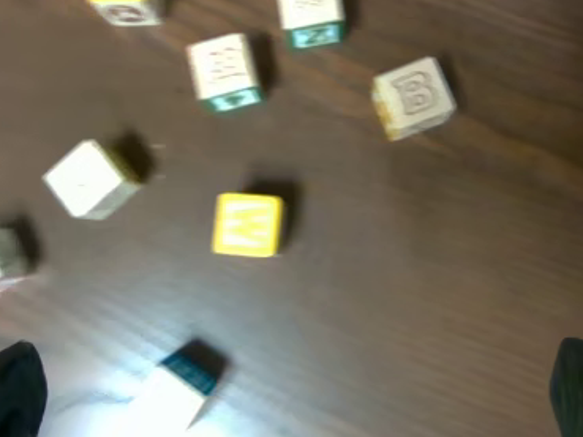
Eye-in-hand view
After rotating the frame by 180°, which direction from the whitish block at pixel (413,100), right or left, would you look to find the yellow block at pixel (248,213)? Right.
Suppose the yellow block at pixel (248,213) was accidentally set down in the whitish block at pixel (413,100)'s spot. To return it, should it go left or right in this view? Left.
